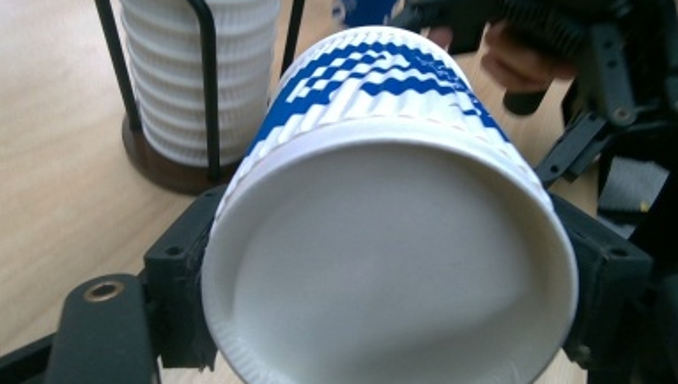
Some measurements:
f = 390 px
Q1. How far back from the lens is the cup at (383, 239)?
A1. about 65 mm

